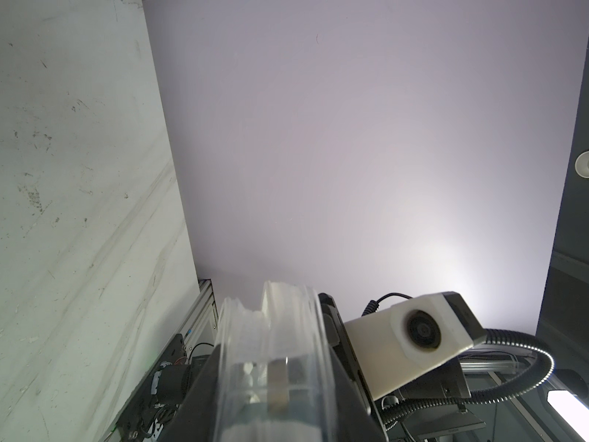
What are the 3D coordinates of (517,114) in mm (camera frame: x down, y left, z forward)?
(-231, -512, 619)

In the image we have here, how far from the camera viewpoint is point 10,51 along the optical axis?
0.843 feet

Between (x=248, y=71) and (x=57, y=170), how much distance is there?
18.14 inches

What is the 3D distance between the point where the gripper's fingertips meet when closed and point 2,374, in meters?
0.34

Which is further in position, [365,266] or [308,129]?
[365,266]

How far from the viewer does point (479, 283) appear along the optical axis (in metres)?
0.74

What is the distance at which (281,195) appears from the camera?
68.9 cm

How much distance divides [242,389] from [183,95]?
71.2 cm

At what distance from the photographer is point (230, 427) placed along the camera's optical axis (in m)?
0.06

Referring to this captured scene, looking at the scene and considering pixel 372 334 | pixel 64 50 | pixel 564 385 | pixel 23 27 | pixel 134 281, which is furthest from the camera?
pixel 564 385

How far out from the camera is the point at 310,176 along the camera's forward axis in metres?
0.67

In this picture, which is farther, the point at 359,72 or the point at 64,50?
the point at 359,72

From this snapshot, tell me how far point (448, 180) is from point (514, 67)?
0.26 metres

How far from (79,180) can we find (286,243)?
500mm

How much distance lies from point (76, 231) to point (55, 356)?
0.489ft

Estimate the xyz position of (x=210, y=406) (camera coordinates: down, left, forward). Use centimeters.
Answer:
(4.7, 2.3, 6.6)

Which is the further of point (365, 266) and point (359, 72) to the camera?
point (365, 266)

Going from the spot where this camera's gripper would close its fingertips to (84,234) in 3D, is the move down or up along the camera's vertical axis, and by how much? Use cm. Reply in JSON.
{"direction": "up", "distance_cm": 3.1}

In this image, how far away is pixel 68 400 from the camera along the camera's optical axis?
29.7 centimetres

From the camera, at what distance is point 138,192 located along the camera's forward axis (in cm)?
46.4

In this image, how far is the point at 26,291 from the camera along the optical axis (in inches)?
10.13

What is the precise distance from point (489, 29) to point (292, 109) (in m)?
0.45

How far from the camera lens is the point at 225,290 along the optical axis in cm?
77.8

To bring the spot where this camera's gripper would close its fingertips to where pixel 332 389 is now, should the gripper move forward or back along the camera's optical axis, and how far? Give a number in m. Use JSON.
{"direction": "back", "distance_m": 0.025}

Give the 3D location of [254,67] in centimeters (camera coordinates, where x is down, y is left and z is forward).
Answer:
(-35.4, 10.2, 60.5)

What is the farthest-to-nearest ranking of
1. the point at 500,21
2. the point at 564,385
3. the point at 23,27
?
the point at 564,385 > the point at 500,21 > the point at 23,27

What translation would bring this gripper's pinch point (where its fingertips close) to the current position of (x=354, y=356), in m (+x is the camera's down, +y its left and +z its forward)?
(0.042, -0.050, 0.090)
